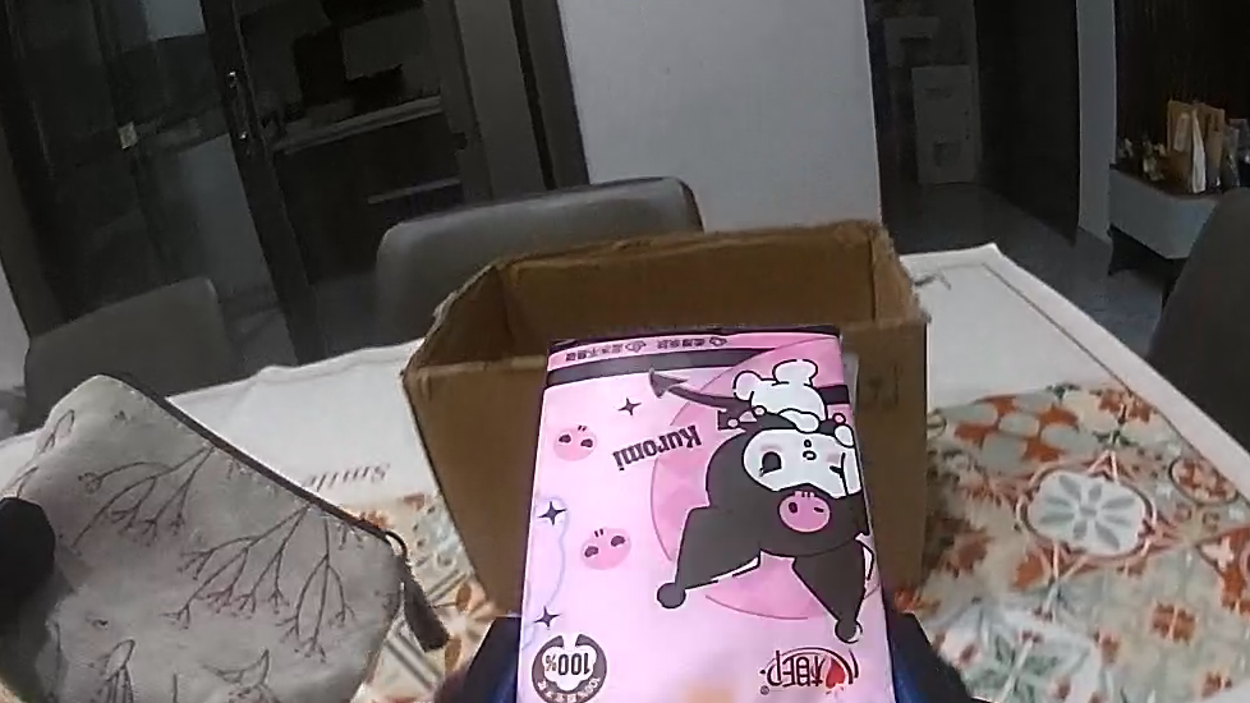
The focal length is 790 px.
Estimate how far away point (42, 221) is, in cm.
143.5
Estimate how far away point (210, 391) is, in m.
0.754
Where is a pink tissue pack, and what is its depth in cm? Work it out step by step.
Pixel: (701, 598)
Edge pixels: (526, 557), (870, 542)
Apparent size = sqrt((870 - 526)^2 + (557 - 542)^2) = 344 px
True size ≈ 4.9 cm
Depth = focal length * true size / apparent size = 790 * 4.9 / 344 = 11.3 cm
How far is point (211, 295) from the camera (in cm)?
78.6
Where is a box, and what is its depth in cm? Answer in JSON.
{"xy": [942, 91], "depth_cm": 324.7}
